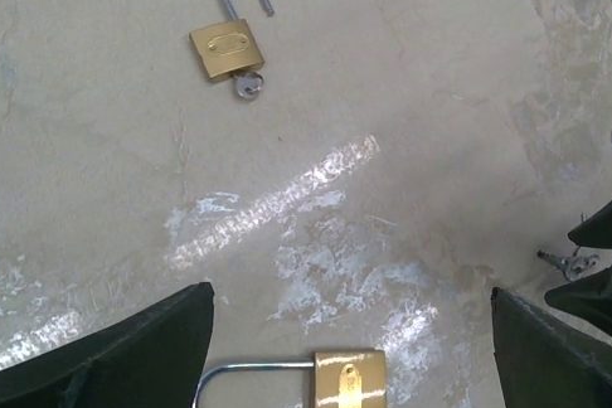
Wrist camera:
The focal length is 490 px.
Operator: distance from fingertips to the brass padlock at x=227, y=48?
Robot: The brass padlock at x=227, y=48 is 8.6 in away.
